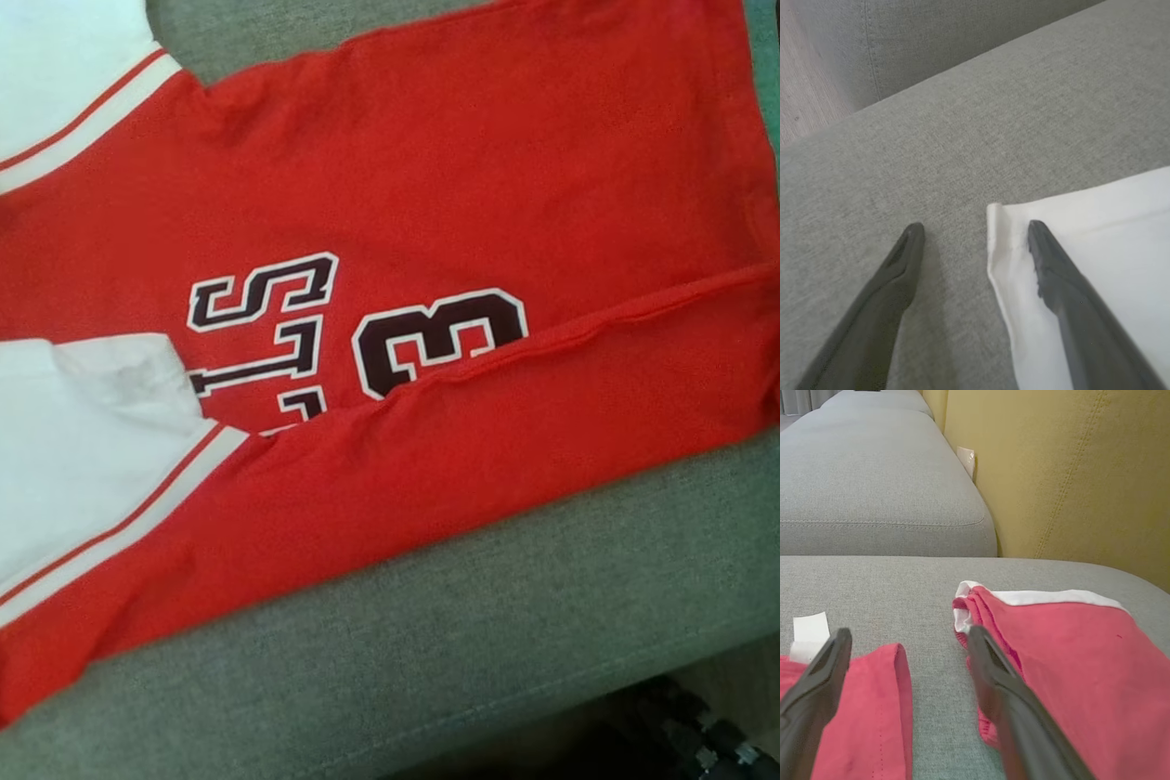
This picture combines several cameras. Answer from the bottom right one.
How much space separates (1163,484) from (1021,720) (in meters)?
0.467

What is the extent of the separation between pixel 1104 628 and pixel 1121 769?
9.9cm

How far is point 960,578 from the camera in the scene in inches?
12.08

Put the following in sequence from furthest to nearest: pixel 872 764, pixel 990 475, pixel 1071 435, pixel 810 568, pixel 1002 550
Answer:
pixel 990 475 > pixel 1002 550 > pixel 1071 435 > pixel 810 568 > pixel 872 764

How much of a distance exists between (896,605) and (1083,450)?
32.5cm

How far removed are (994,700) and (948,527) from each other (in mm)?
441

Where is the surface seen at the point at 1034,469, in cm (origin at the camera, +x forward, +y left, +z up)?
(48.4, -8.6, 17.2)

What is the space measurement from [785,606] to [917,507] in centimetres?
32.8

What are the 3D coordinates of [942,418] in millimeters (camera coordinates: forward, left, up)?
(1377, 150, 754)

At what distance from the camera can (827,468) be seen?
20.95 inches

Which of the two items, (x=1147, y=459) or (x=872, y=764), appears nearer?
(x=872, y=764)

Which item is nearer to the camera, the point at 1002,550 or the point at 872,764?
the point at 872,764

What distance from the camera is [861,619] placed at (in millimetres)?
218

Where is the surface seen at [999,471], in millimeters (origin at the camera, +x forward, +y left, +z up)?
(616, -43, 223)

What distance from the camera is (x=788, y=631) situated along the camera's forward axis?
0.189 metres

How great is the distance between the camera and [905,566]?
31.5 centimetres

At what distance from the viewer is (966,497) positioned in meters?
0.571

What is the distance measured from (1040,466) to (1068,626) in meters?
0.336

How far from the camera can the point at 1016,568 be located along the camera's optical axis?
14.08 inches

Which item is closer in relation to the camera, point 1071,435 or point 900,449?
point 1071,435

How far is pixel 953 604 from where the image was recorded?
195 millimetres

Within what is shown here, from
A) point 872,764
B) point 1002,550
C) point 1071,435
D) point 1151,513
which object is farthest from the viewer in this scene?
point 1002,550

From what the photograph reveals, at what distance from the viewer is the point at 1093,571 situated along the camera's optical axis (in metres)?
0.397
